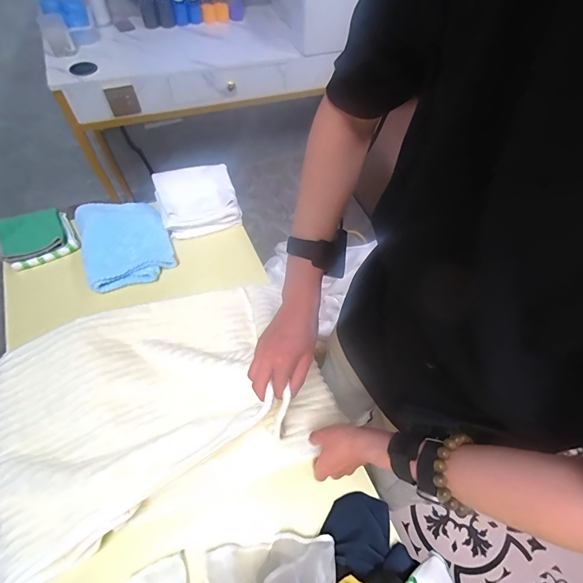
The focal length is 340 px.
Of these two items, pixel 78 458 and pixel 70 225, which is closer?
pixel 78 458

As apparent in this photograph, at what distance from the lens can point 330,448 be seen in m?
0.44

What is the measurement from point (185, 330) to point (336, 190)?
389 mm

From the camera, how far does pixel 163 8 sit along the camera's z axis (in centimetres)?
126.0

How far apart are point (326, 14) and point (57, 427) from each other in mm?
1482

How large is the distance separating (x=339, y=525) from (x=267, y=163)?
1879 millimetres

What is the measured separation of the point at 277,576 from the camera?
43.2 centimetres

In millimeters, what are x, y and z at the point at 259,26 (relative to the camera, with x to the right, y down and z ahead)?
(-112, -935, 1277)

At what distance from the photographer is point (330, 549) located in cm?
45.8

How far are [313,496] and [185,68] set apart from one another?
129.6 centimetres

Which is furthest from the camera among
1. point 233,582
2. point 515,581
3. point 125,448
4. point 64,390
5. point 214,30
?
point 214,30

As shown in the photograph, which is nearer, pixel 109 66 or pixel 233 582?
pixel 233 582

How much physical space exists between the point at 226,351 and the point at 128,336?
178 mm

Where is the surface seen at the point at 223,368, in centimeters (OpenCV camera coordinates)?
(-10.6, 12.3, 54.2)

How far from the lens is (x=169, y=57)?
1.20 m

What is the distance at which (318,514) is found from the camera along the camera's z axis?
0.51 meters

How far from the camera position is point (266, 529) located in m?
0.50

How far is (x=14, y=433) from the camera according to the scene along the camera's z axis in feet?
1.78

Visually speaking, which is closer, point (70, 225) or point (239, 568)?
point (239, 568)

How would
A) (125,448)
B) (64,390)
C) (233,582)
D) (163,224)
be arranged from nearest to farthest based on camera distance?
(233,582)
(125,448)
(64,390)
(163,224)

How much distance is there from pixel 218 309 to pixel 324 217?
12.97 inches

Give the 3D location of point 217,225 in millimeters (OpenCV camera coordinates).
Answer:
(-173, -151, 826)

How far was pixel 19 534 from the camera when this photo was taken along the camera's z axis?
0.46 metres
